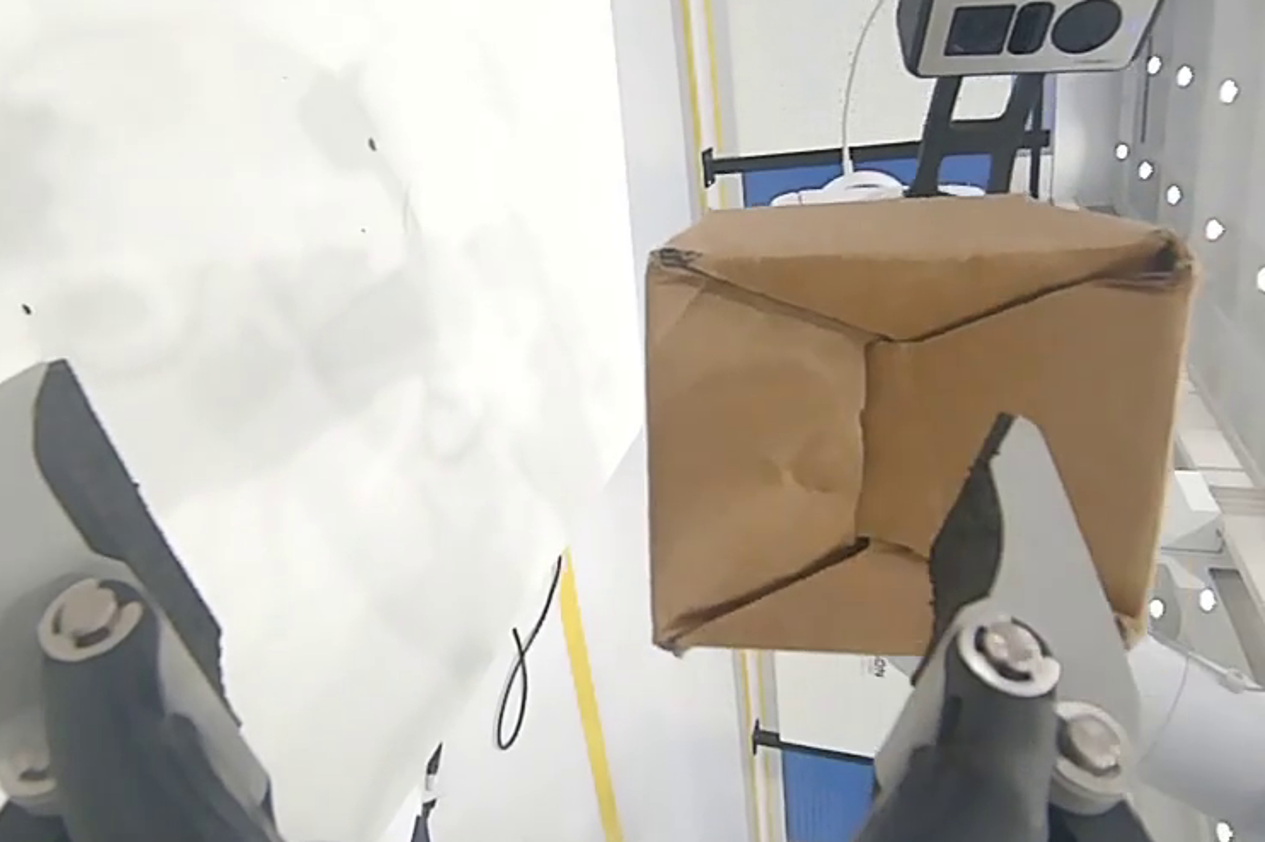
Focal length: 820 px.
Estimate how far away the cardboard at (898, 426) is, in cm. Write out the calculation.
Actual size ≈ 8.7 cm
Endpoints: (648, 429), (1171, 423)
Apparent size = √((1171 - 648)² + (429 - 423)²) = 523 px
Depth = focal length × actual size / apparent size = 820 × 8.7 / 523 = 13.6 cm
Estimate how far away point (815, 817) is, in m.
3.87
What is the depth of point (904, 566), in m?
0.15
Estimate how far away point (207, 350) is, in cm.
30.9
